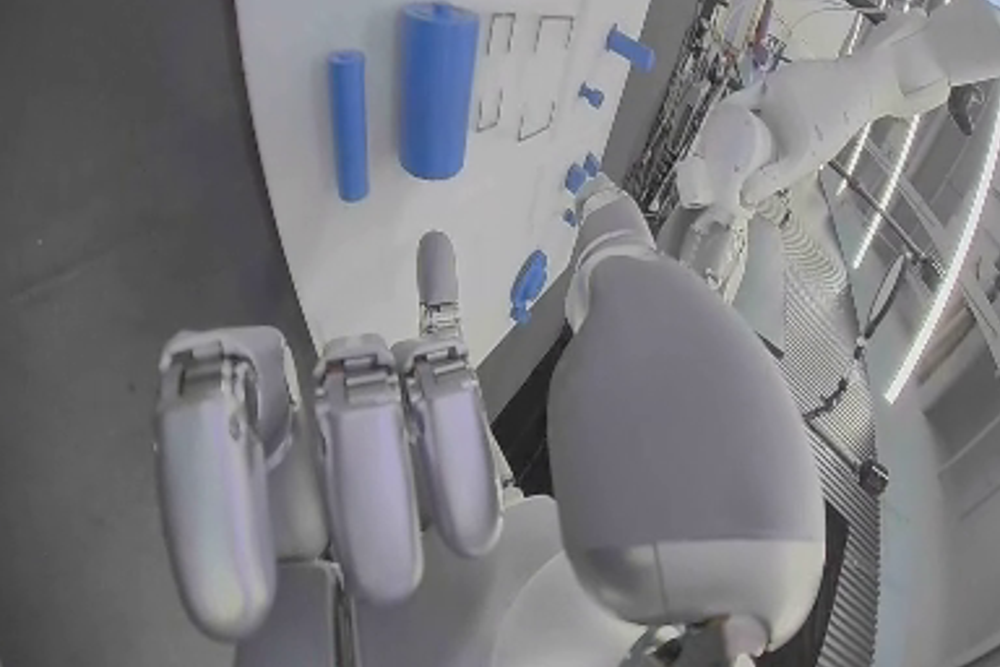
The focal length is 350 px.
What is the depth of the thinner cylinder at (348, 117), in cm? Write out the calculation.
True size ≈ 5.0 cm
Edge pixels: (344, 50), (353, 201)
Apparent size = √((353 - 344)² + (201 - 50)²) = 151 px
Depth = focal length · true size / apparent size = 350 · 5.0 / 151 = 11.6 cm
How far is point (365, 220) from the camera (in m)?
0.169
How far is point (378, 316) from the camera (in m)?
0.214
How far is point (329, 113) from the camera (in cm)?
12.3
